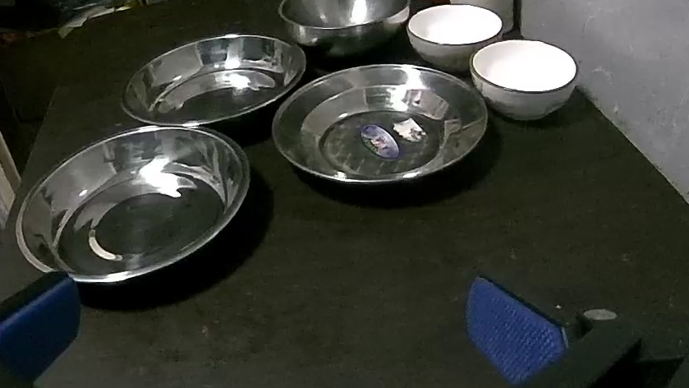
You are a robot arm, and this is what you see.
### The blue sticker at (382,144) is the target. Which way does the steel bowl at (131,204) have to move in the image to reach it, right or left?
right

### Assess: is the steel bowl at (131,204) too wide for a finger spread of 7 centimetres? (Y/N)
Y

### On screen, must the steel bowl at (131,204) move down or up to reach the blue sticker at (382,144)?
up

